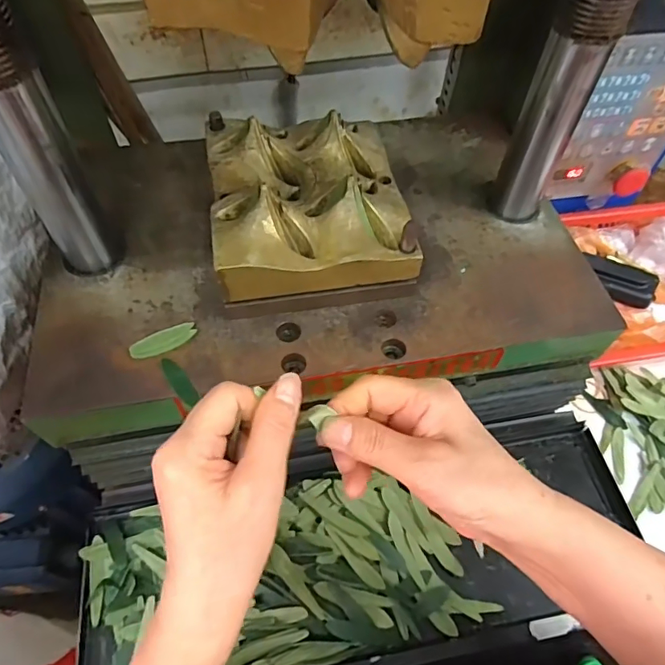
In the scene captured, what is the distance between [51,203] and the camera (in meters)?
0.397

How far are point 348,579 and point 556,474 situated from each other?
234mm

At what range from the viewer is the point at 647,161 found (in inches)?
23.63

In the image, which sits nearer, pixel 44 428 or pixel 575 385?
pixel 44 428

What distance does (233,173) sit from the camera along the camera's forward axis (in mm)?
441

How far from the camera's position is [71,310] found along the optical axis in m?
0.423

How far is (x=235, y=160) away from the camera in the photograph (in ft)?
1.427

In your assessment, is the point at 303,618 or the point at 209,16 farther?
the point at 303,618

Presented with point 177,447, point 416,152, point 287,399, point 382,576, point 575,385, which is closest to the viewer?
point 177,447

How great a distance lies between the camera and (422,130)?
586 mm

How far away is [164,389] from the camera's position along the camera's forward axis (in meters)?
0.390

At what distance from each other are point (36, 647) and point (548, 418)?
0.661 m

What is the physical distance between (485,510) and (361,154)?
0.340m

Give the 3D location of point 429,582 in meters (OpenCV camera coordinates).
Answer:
(0.086, 0.222, 0.436)

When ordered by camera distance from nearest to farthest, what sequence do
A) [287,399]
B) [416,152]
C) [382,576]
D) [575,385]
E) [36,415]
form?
[287,399], [36,415], [382,576], [575,385], [416,152]

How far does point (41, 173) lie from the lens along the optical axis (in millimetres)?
374

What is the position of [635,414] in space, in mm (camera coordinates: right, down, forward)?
(347, 94, 562)

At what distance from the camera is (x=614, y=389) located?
1.904 feet

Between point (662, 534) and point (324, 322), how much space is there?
41.1 centimetres

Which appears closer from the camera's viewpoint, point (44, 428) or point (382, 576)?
point (44, 428)

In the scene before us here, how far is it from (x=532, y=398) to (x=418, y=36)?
35.4cm

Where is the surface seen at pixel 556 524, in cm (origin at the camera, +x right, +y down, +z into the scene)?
(11.3, 9.7, 24.8)

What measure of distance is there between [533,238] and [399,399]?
1.020 feet
